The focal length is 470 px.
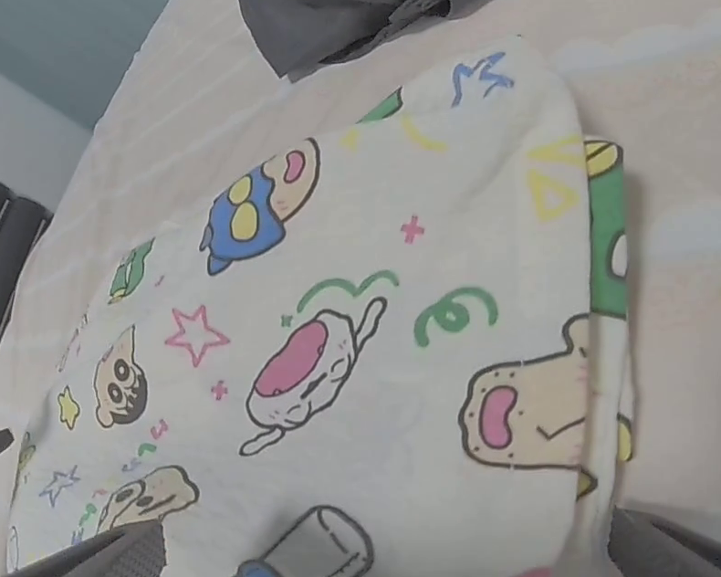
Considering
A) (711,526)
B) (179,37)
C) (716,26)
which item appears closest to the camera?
(711,526)

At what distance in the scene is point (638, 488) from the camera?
0.09m

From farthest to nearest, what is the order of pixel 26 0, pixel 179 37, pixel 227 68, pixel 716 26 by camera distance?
pixel 26 0
pixel 179 37
pixel 227 68
pixel 716 26

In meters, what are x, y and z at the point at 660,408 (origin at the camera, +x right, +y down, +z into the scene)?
(0.069, 0.028, 0.095)

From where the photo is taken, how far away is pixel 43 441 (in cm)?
22.0

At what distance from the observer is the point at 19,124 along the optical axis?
1775 mm

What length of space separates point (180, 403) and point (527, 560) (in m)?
0.13

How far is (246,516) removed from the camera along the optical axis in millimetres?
119

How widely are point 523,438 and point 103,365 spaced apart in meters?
0.19

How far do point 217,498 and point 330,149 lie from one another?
4.39 inches

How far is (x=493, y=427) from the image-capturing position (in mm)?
100

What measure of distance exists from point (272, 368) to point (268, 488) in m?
0.04

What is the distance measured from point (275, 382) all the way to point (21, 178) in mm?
2244

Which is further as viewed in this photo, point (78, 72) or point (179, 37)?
point (78, 72)

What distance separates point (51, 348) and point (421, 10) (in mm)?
406

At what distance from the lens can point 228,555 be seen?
11.4cm

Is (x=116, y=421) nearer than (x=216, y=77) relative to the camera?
Yes

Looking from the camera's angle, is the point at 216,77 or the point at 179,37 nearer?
the point at 216,77

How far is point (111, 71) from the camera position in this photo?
1.81 metres

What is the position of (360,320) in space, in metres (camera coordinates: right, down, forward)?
(0.000, 0.009, 0.134)

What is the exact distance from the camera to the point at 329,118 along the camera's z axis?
0.24 metres

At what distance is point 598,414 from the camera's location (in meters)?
0.10

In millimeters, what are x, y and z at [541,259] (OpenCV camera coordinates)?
(43, -7, 107)
